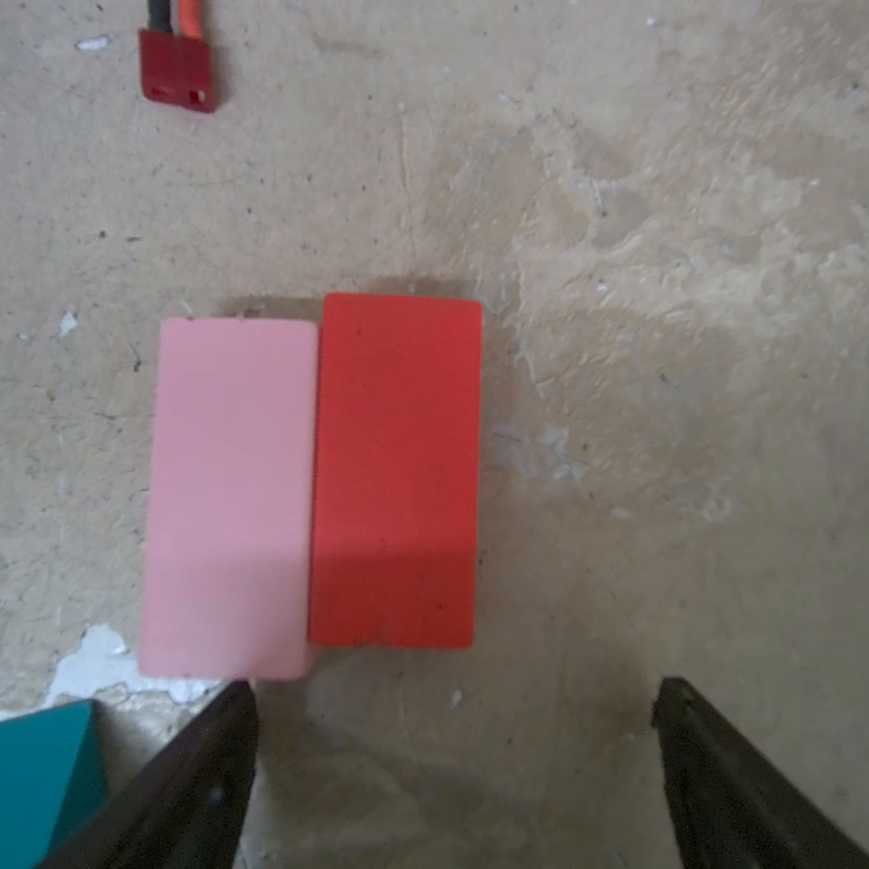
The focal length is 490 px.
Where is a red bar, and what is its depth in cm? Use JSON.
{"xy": [393, 469], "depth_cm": 8.8}
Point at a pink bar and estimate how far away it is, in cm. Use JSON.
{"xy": [227, 497], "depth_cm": 8.7}
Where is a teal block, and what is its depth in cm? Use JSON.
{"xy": [9, 783], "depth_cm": 8.8}
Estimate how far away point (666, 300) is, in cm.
10.8
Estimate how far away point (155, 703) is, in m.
0.10
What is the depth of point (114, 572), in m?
0.10
